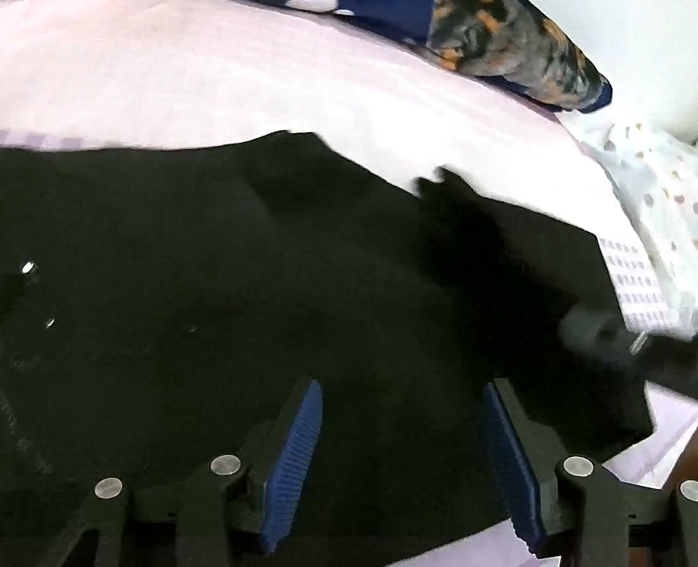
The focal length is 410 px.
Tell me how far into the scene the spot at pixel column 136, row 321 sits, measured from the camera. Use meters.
Somewhere near 0.152 m.
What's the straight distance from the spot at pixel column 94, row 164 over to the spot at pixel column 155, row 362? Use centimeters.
roughly 10.0 cm
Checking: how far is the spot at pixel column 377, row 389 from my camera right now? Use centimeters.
I'd estimate 18.7 cm.
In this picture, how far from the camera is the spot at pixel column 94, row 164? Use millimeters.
Maybe 165 mm.
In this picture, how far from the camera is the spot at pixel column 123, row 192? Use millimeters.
That's 167 mm.
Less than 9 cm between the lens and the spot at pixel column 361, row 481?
no
